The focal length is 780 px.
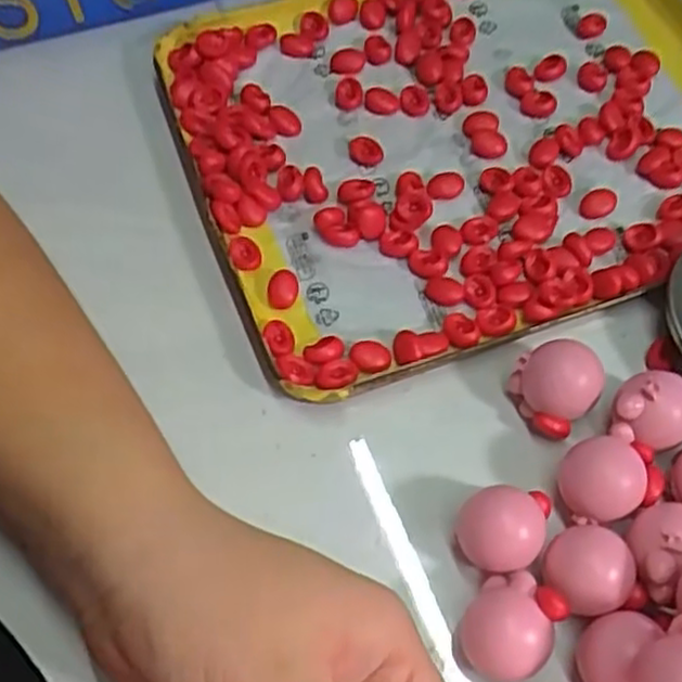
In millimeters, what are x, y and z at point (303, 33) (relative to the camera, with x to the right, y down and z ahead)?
(-17, -144, 386)

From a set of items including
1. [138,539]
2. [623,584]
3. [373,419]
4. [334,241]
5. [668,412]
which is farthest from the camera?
[334,241]

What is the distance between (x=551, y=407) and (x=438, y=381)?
44mm

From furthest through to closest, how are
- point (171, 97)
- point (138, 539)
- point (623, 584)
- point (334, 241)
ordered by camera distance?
1. point (171, 97)
2. point (334, 241)
3. point (623, 584)
4. point (138, 539)

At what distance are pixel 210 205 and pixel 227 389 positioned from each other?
7.9 centimetres

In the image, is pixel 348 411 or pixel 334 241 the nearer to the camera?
pixel 348 411

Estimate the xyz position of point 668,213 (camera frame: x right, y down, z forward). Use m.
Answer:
(0.137, -0.053, 0.325)

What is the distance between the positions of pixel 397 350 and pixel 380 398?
0.020 meters

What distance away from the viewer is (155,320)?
1.057ft

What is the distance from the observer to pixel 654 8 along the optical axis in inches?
15.06

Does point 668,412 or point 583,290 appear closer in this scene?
point 668,412

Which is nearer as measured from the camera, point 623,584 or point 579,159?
point 623,584

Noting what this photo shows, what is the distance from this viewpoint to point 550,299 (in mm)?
301

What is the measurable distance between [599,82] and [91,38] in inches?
9.50

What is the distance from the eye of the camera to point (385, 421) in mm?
293

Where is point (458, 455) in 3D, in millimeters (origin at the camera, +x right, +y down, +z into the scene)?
(43, 43, 285)

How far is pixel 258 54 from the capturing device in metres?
0.379

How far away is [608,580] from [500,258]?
5.40 inches

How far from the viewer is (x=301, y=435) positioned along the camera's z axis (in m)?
0.293

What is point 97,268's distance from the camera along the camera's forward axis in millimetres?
346

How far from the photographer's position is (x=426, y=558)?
10.53 inches

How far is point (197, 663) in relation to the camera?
0.190 meters

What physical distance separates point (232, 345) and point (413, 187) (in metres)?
0.104
